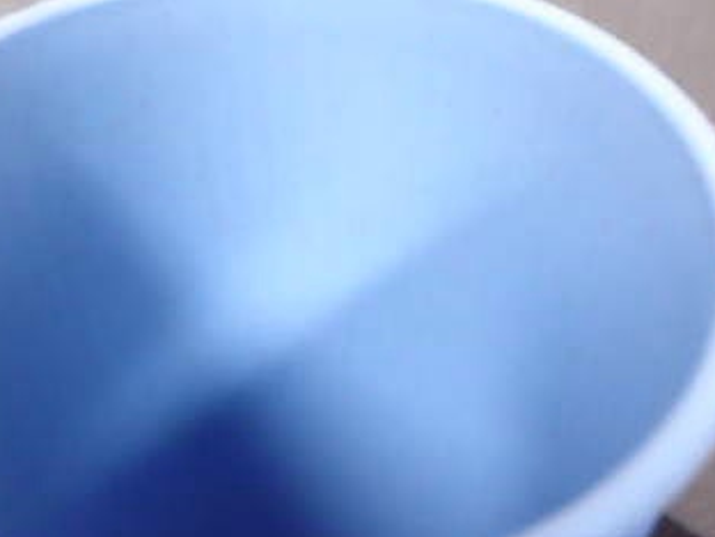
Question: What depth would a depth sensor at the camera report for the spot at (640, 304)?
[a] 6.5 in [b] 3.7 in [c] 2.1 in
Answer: [b]

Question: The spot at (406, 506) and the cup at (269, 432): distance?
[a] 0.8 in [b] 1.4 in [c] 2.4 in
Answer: [a]

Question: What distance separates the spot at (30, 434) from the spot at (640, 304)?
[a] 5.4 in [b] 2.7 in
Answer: [b]

